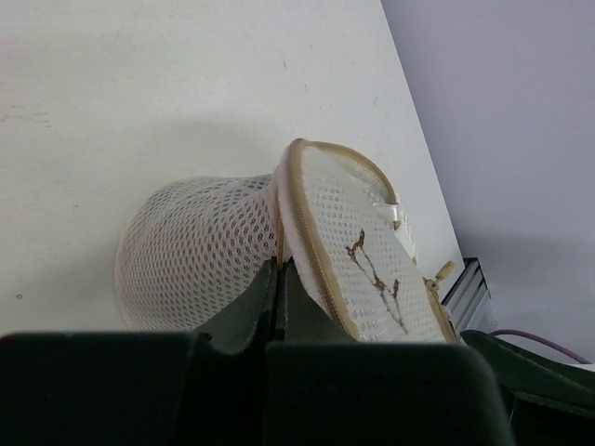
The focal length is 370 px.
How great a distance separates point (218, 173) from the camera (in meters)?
0.327

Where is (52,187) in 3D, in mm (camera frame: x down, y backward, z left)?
(-25, -236, 160)

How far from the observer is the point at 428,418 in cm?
2.9

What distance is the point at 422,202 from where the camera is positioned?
1.939 ft

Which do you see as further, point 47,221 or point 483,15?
point 483,15

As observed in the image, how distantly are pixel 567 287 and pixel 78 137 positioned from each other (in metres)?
0.747

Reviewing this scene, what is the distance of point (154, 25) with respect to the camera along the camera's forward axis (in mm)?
304

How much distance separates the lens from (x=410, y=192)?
56.8 centimetres

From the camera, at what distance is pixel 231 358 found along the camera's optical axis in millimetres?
43

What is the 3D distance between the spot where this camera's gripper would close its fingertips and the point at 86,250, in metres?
0.167

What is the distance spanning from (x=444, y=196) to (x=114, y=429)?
737mm

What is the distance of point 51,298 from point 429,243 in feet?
1.690

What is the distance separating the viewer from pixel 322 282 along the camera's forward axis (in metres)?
0.129

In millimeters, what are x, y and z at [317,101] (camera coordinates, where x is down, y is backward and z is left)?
(-149, -439, -26)

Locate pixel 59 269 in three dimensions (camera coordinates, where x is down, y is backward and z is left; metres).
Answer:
(0.029, -0.232, 0.153)

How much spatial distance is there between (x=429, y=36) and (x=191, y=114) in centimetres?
48.3

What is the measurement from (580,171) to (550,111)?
0.335 ft

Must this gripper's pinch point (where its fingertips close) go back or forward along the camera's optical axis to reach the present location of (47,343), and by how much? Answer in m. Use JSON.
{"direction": "back", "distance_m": 0.116}

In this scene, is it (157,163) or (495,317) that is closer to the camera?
(157,163)

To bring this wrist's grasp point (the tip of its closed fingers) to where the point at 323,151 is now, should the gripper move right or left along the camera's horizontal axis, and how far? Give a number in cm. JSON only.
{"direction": "right", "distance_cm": 2.1}

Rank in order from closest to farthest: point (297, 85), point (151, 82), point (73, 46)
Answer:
point (73, 46) → point (151, 82) → point (297, 85)

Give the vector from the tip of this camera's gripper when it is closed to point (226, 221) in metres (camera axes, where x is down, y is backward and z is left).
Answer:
(-0.020, -0.030, 0.028)

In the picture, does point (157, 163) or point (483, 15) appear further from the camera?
point (483, 15)

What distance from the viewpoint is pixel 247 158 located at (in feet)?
1.159

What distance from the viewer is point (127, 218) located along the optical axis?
267 millimetres

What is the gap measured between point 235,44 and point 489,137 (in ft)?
1.512

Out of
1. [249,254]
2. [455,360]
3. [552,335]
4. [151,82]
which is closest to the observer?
[455,360]
